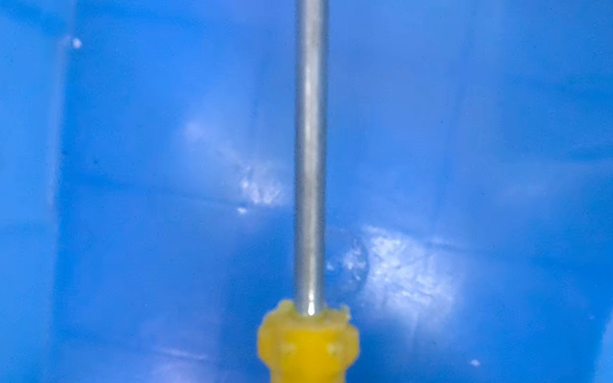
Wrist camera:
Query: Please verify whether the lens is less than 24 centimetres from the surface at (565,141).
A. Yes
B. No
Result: A
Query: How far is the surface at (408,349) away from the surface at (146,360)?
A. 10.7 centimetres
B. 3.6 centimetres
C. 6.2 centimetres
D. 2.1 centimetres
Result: C
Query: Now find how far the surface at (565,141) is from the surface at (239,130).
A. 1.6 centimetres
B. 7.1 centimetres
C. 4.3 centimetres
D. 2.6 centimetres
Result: B
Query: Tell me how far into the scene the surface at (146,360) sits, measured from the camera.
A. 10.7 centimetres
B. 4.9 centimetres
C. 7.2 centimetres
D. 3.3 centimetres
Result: A
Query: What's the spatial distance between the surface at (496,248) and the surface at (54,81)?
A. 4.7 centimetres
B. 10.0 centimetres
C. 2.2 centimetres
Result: B
